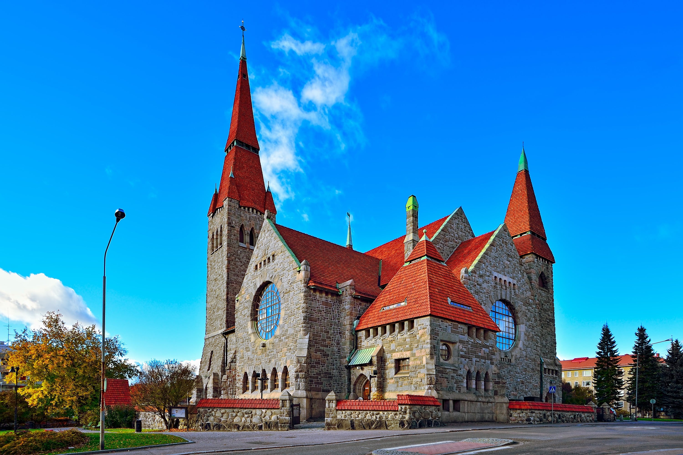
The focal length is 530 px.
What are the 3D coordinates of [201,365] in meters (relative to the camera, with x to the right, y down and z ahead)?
(-11.96, 11.82, 45.31)

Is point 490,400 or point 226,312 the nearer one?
point 490,400

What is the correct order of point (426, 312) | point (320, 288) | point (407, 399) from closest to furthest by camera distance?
1. point (407, 399)
2. point (426, 312)
3. point (320, 288)

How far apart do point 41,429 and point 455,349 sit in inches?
755

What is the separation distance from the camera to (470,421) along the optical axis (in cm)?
2472

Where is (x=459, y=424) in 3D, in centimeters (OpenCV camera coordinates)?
(506, 848, 2283)

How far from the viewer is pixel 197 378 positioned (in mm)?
34531

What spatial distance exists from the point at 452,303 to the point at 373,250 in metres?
15.5

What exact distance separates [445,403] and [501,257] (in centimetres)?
1178

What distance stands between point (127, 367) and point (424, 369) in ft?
97.2

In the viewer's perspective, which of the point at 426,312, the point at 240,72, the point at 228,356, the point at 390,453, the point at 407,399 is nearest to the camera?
the point at 390,453

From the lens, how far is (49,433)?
644 inches

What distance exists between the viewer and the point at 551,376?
35.2 metres

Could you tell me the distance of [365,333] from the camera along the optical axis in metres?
28.7

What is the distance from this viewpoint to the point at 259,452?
1303cm

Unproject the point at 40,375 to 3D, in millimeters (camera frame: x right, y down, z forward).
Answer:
(-20542, 10104, 36281)

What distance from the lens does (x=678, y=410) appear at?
53.2m

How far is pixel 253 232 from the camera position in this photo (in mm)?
47219

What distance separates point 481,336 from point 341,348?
25.2 ft

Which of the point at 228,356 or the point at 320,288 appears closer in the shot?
the point at 320,288

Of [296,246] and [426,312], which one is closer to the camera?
[426,312]

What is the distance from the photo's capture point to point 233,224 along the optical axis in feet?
150

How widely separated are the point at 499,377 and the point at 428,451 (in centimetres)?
1685
